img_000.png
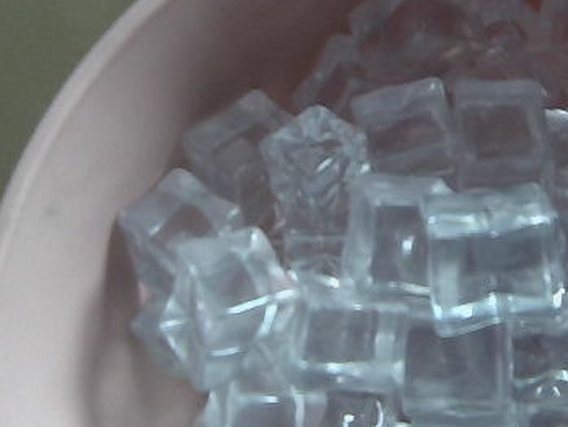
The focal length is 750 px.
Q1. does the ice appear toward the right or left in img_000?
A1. Right.

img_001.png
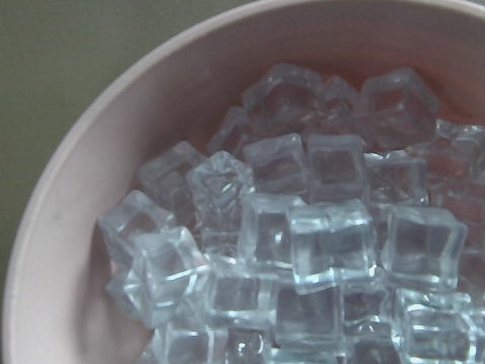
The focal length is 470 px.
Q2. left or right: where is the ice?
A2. Right.

